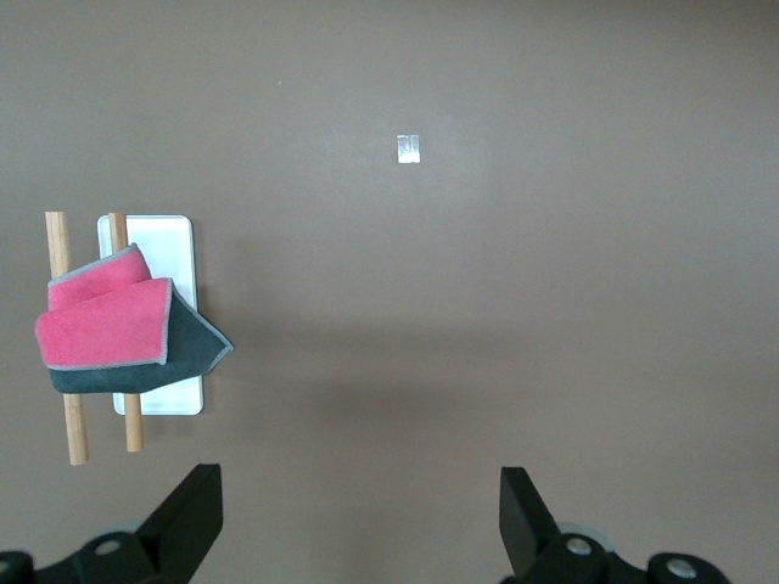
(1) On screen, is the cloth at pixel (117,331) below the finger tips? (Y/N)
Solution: N.
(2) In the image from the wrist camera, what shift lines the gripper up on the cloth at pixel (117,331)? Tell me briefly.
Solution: Jog 25.3 centimetres left and 0.5 centimetres up.
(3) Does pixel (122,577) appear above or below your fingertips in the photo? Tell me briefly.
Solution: Pixel (122,577) appears below the fingertips in the photo.
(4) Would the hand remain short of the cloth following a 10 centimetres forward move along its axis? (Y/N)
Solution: Y
